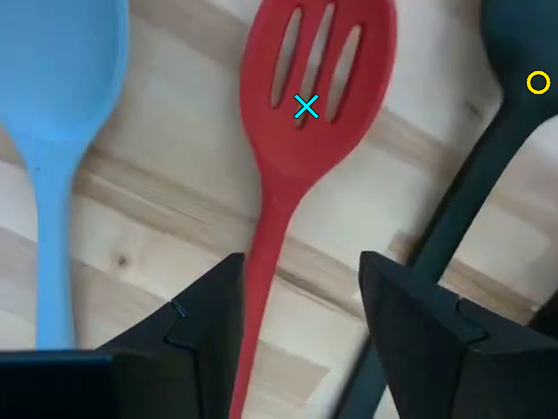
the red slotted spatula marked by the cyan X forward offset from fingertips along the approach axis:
0.07m
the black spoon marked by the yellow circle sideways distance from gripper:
0.09m right
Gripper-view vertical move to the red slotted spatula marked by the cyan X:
up
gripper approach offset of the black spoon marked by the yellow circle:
0.06m
